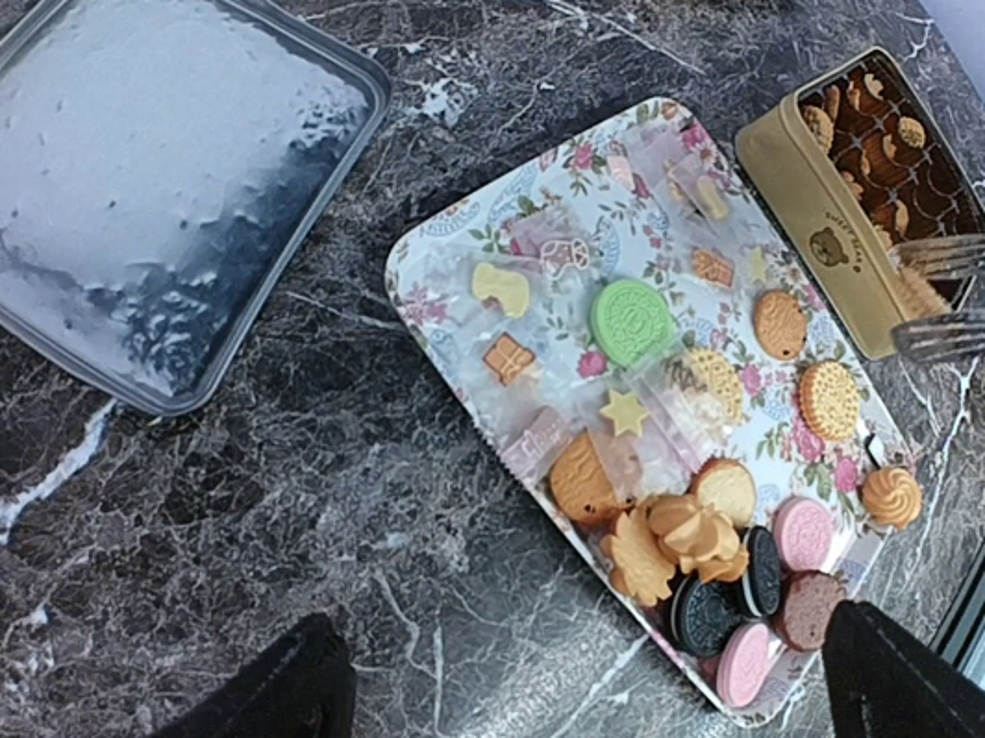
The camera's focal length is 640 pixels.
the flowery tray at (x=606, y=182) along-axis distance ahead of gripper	27 centimeters
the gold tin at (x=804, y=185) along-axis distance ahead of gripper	30 centimeters
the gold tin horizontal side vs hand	right
